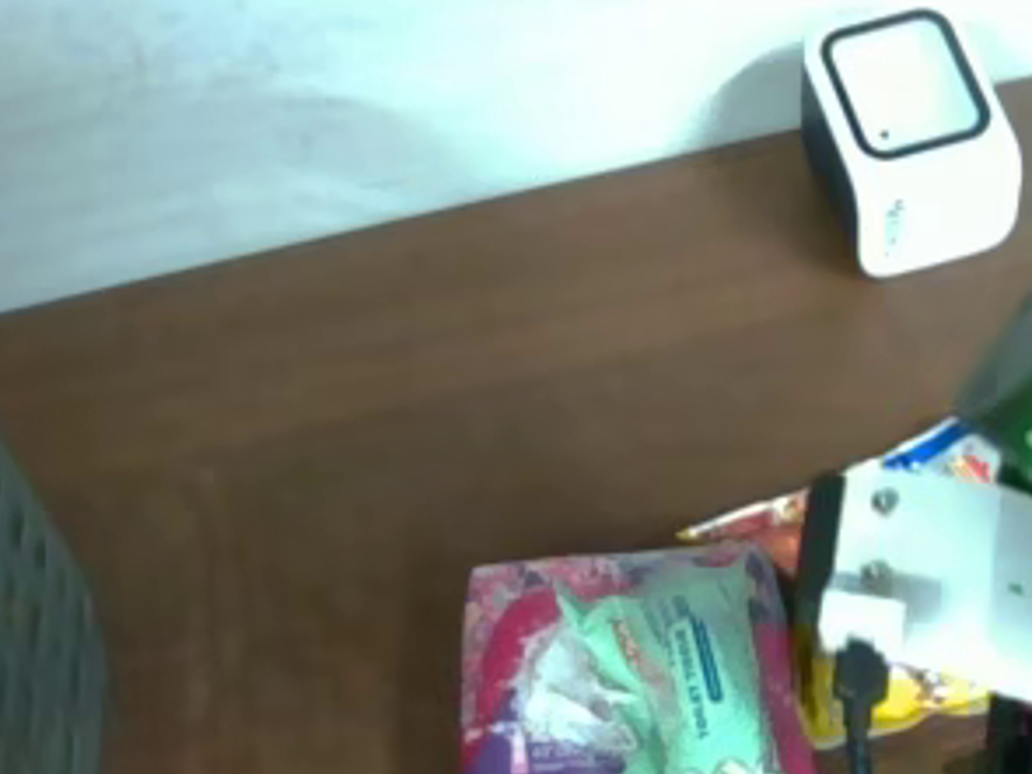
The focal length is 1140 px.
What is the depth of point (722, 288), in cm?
63.5
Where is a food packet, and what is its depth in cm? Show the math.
Pixel: (638, 765)
Endpoints: (463, 716), (796, 707)
Apparent size = √((796 - 463)² + (716 - 707)²) = 333 px
Actual size ≈ 12.8 cm
Depth = focal length · actual size / apparent size = 1140 · 12.8 / 333 = 43.8 cm
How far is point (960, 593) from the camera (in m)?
0.292
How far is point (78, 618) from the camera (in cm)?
50.5
